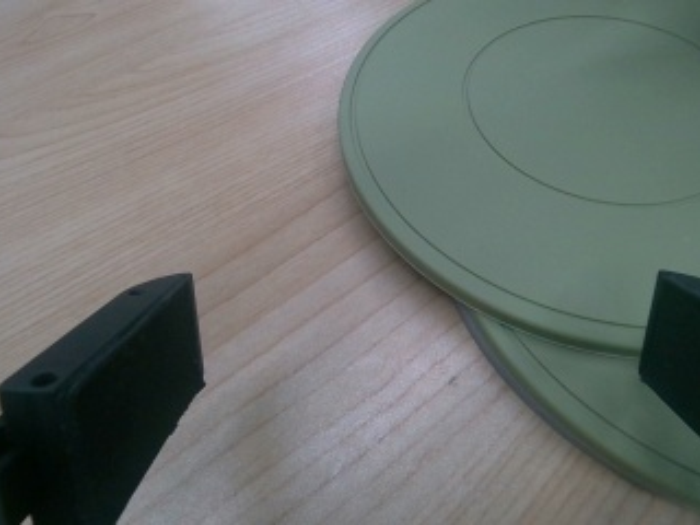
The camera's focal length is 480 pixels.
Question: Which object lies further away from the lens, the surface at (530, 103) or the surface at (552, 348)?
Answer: the surface at (530, 103)

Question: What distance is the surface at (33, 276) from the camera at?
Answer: ~14.3 centimeters

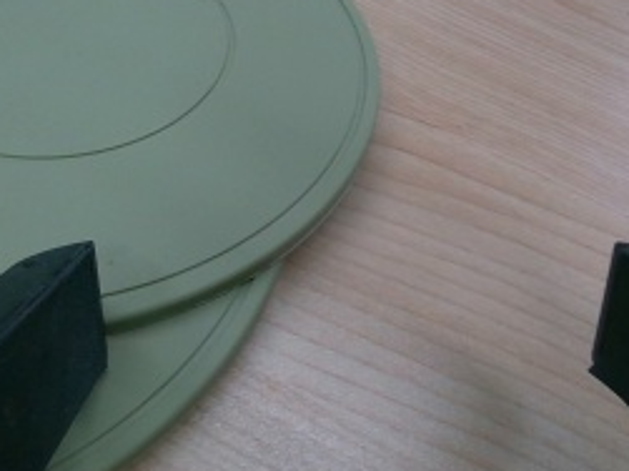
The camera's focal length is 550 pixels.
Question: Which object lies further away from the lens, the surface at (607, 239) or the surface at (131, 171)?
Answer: the surface at (607, 239)

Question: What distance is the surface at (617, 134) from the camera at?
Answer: ~16.7 centimeters

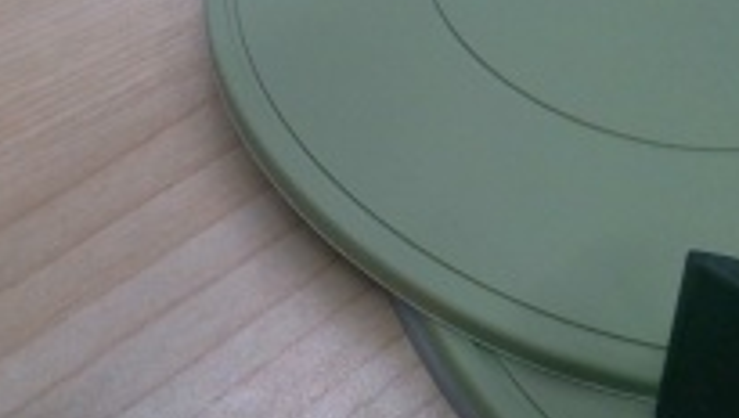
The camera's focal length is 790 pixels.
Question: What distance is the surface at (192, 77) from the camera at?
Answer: ~14.9 centimeters

